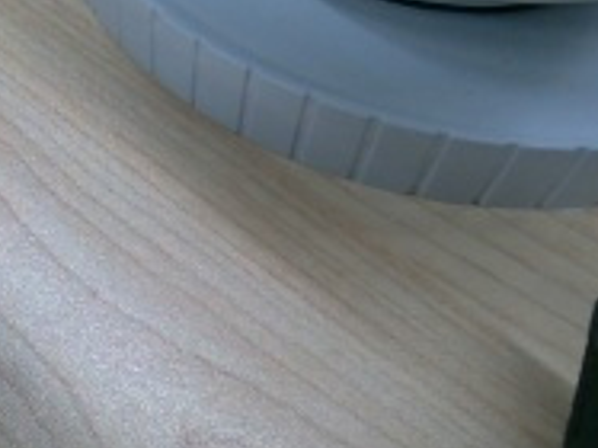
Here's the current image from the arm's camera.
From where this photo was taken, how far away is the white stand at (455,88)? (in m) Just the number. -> 0.116
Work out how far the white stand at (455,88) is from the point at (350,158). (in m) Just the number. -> 0.019
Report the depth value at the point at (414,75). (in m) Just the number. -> 0.116
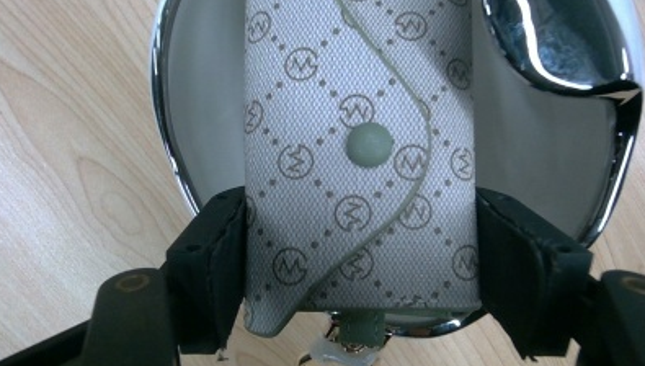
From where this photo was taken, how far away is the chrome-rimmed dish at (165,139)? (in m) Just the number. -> 0.105
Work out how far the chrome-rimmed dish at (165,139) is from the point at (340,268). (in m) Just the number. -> 0.064
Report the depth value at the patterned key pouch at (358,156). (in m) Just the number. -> 0.080
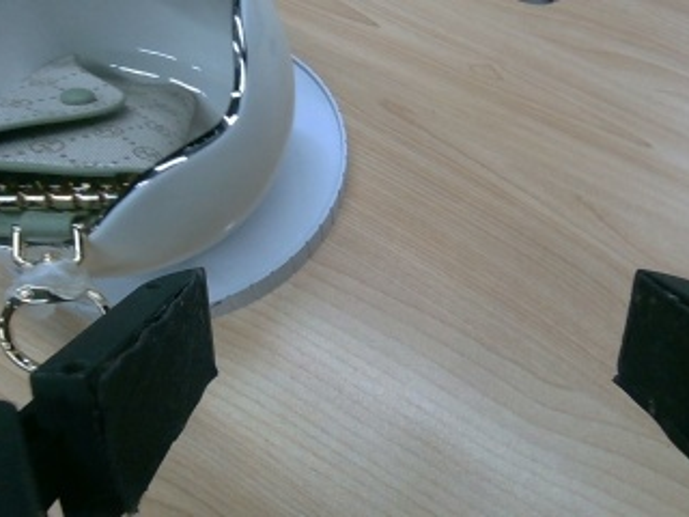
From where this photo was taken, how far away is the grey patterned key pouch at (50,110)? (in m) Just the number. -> 0.151
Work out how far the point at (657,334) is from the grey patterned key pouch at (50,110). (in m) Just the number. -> 0.175
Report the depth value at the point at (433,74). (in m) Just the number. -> 0.271
